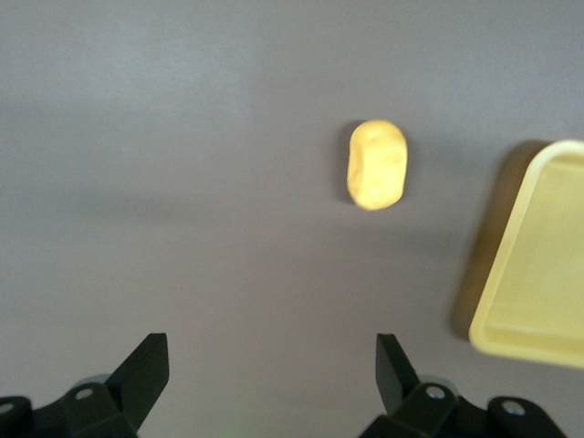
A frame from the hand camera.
depth of the potato
(A) 17.6 cm (B) 36.4 cm (C) 8.5 cm (D) 75.6 cm
(B)
how far sideways is the yellow tray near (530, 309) from the tool tip
(A) left: 31.1 cm (B) right: 31.1 cm
(B)
Sideways distance, fingertips to the potato?
(A) left: 9.6 cm (B) right: 9.6 cm
(B)
What depth would a depth sensor at the camera report for the yellow tray?
(A) 93.7 cm (B) 44.8 cm (C) 64.7 cm
(B)
Using the camera on the wrist, should the hand be nudged up or down to point right at the potato?
(A) up (B) down
(A)
